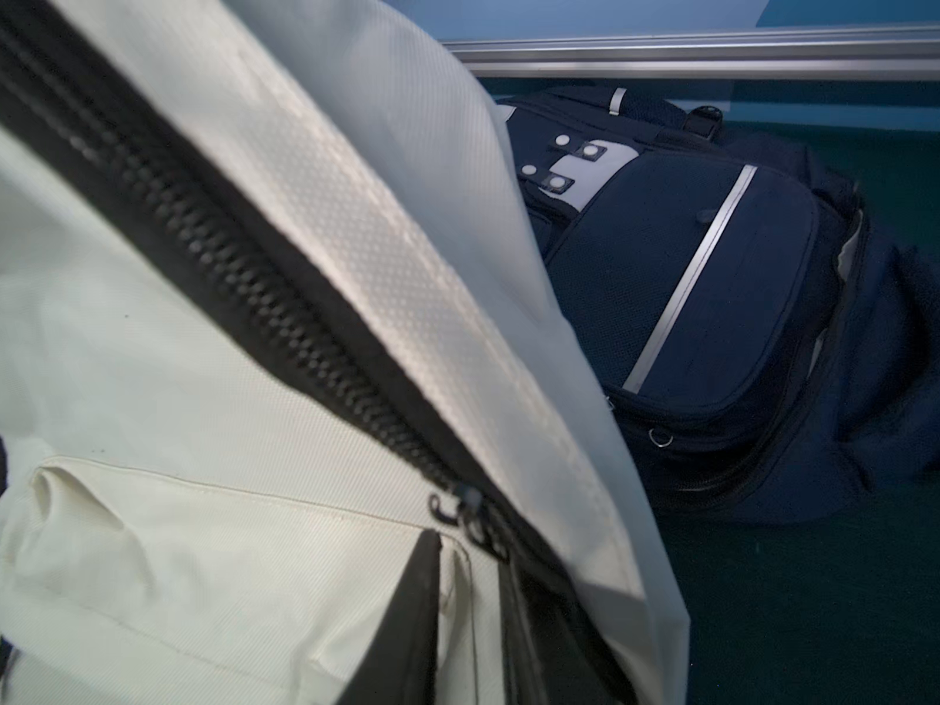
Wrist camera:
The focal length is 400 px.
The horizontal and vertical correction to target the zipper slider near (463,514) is 0.000 m left and 0.029 m up.
